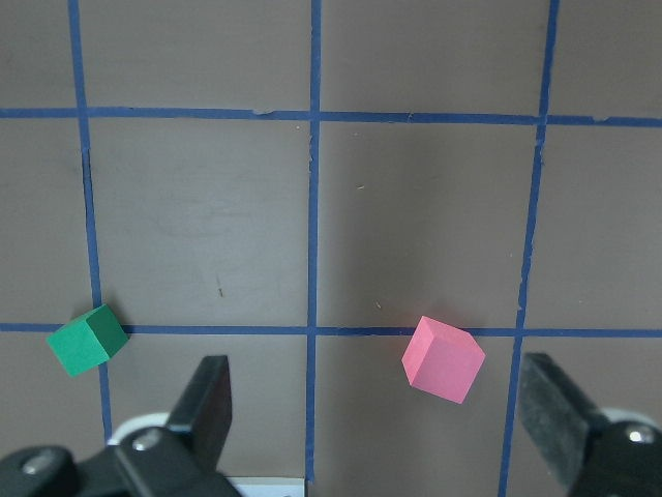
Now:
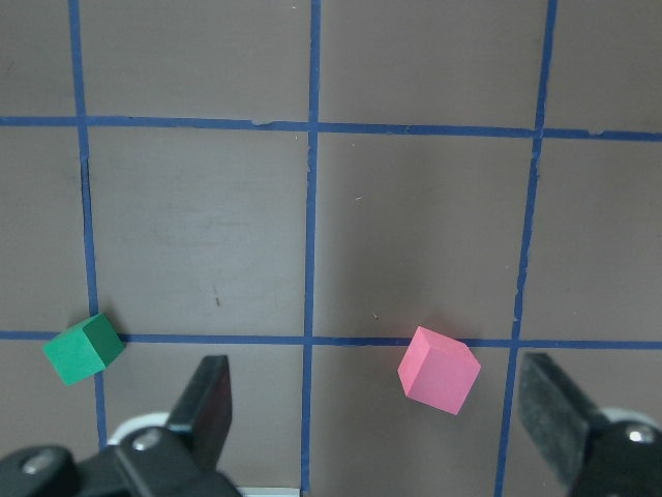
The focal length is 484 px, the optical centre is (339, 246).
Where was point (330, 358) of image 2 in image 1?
[334, 348]
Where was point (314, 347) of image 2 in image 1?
[318, 337]
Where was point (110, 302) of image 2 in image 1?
[113, 294]
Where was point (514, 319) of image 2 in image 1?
[519, 308]
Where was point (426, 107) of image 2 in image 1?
[429, 94]
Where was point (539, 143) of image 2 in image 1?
[543, 130]
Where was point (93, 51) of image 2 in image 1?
[93, 41]
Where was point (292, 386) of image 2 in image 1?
[296, 377]
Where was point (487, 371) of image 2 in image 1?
[492, 360]
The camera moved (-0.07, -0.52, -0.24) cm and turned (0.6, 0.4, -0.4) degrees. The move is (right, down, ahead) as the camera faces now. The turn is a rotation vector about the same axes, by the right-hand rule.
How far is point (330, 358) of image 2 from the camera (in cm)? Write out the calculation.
Match in image 1: (334, 348)
Lens distortion: small
Without the rotation = (334, 348) rotated by (-0.6, -0.4, 0.4) degrees = (330, 353)
Shift in y = 353 − 358 = -5 px, too small to triangulate
Depth by eye ≈ 55.4 cm
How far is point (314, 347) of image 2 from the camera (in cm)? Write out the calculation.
Match in image 1: (318, 337)
Lens distortion: small
Without the rotation = (318, 337) rotated by (-0.6, -0.4, 0.4) degrees = (314, 342)
Shift in y = 342 − 347 = -5 px, too small to triangulate
Depth by eye ≈ 55.1 cm
